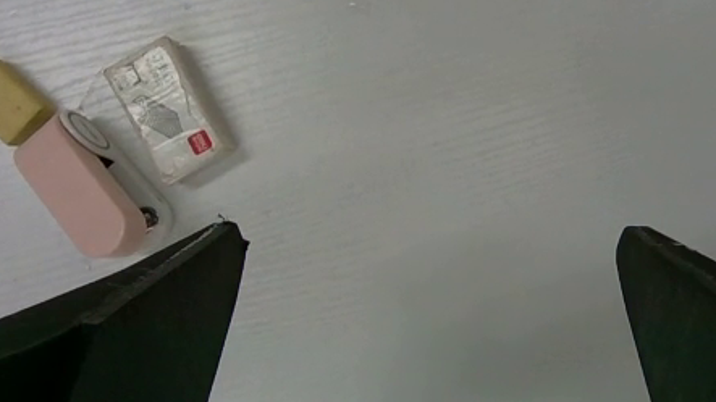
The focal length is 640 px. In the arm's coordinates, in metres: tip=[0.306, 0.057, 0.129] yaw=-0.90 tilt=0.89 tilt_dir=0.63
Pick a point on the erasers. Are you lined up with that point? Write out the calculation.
Erasers: at (76, 194)
Where the gripper would land, going straight down: (417, 208)
Gap right in the picture ≈ -0.128 m
Gap up in the picture ≈ 0.009 m
Picture right, in the arm's axes = (cos(yaw), sin(yaw)) = (cos(-0.90), sin(-0.90)) = (0.622, -0.783)
Picture up, in the arm's axes = (-sin(yaw), cos(yaw)) = (0.783, 0.622)
Move = gap right × picture right + gap up × picture up = -0.128 × (0.622, -0.783) + 0.009 × (0.783, 0.622) = (-0.073, 0.106) m
Goal = tip + move = (0.306, 0.057) + (-0.073, 0.106) = (0.233, 0.163) m
Distance to move = √((-0.073)² + 0.106²) = 0.129 m
Lined up (within 0.02 m)? 0.129 ≥ 0.02, so no
